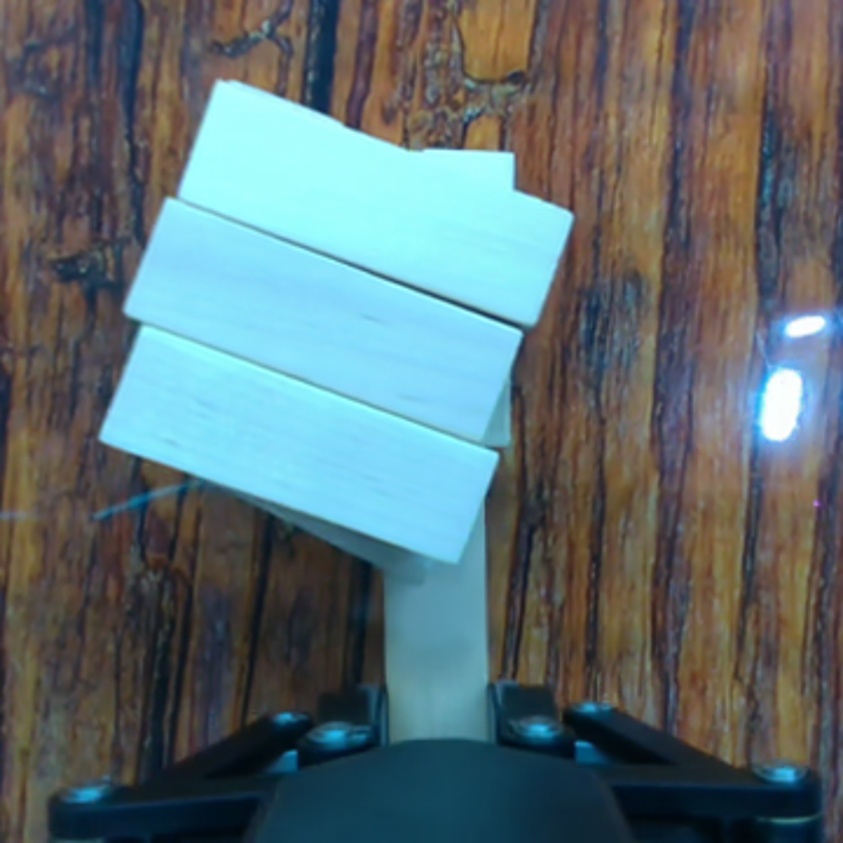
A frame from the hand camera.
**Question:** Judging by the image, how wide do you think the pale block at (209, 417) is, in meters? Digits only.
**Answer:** 0.024

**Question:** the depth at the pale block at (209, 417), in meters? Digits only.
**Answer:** 0.209

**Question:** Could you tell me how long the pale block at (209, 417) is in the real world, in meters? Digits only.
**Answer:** 0.075

